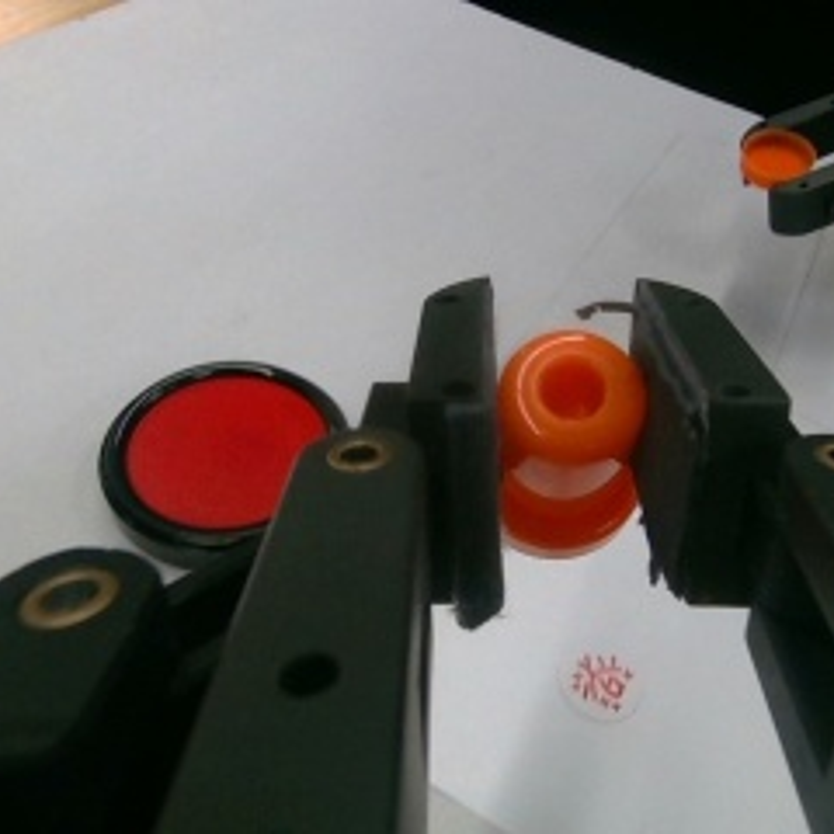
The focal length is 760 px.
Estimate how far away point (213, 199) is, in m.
0.312
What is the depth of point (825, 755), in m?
0.067
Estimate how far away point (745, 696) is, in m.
0.206
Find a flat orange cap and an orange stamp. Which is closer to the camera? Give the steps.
Flat orange cap: pixel (776, 158), depth ≈ 28.2 cm
Orange stamp: pixel (571, 418), depth ≈ 9.9 cm
Comparison: 9.9 < 28.2
Answer: orange stamp
